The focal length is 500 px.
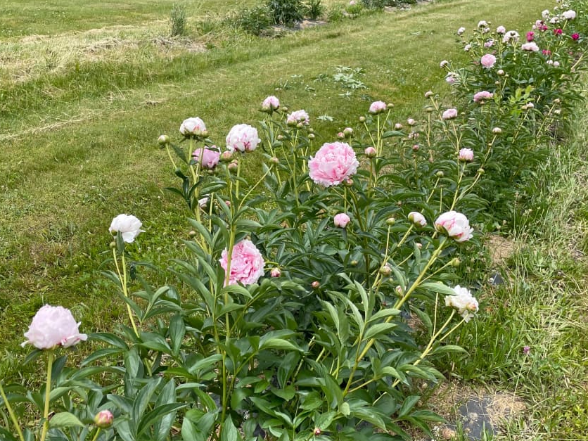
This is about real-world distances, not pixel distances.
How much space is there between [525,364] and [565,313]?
43cm

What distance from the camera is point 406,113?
463 cm

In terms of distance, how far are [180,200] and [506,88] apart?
2.30 m

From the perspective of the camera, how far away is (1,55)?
203 inches

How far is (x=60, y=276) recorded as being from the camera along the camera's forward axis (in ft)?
8.14

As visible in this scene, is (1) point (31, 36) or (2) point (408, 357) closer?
(2) point (408, 357)

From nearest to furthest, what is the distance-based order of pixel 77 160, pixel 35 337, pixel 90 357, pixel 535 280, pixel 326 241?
1. pixel 35 337
2. pixel 90 357
3. pixel 326 241
4. pixel 535 280
5. pixel 77 160

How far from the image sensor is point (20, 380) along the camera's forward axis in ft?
5.86

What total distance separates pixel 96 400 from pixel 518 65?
343cm

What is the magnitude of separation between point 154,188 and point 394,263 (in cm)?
232

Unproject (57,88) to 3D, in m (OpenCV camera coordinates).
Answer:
(-2.38, -1.32, 4.92)

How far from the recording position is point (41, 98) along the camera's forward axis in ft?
15.5

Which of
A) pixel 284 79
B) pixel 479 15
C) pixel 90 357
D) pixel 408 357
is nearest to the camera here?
pixel 90 357

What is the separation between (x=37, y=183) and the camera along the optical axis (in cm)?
325

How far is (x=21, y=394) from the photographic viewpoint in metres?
1.01

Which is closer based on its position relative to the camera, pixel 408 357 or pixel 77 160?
pixel 408 357

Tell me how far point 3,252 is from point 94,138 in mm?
1630

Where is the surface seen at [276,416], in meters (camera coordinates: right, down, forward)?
(-0.04, 0.45, 1.16)

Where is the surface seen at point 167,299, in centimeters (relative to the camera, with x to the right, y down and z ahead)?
(-34, 21, 132)

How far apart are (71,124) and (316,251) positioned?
3.62 meters

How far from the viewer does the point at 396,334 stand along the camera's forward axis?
58.8 inches

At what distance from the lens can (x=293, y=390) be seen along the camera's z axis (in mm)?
1176

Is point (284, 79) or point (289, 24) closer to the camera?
point (284, 79)
